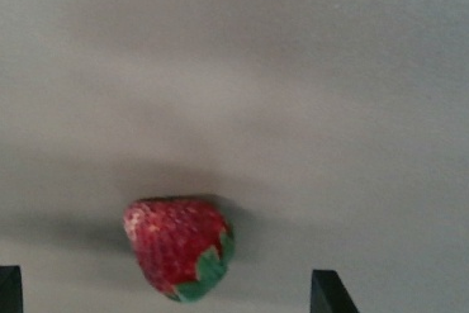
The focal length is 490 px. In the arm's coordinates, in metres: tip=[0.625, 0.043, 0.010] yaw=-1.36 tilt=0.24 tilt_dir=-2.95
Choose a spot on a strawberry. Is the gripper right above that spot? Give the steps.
Strawberry: pixel (181, 237)
Where the gripper would land: (171, 278)
Offset right in the picture ≈ 0.004 m
Offset up in the picture ≈ 0.023 m
Picture right, in the arm's axes = (cos(yaw), sin(yaw)) = (cos(-1.36), sin(-1.36)) = (0.209, -0.978)
Picture up, in the arm's axes = (-sin(yaw), cos(yaw)) = (0.978, 0.209)
Move = offset right · picture right + offset up · picture up = 0.004 · (0.209, -0.978) + 0.023 · (0.978, 0.209) = (0.023, 0.001) m
New position = tip + move = (0.625, 0.043) + (0.023, 0.001) = (0.648, 0.044) m
Distance to move = √(0.023² + 0.001²) = 0.023 m
Lined up (within 0.02 m)? 0.023 ≥ 0.02, so no
